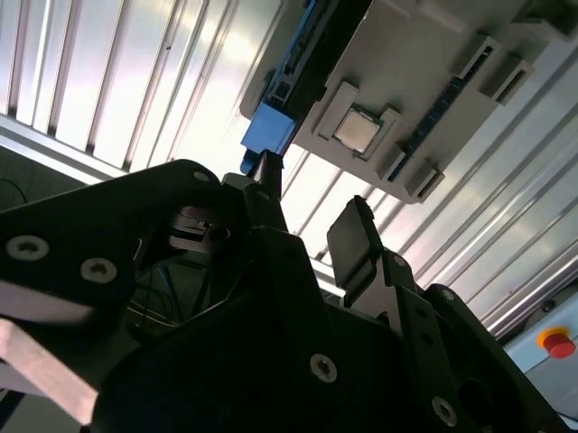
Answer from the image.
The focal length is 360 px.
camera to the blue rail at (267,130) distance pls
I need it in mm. 191 millimeters
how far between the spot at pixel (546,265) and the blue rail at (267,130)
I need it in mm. 412 millimeters
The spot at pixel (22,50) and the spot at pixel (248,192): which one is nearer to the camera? the spot at pixel (248,192)
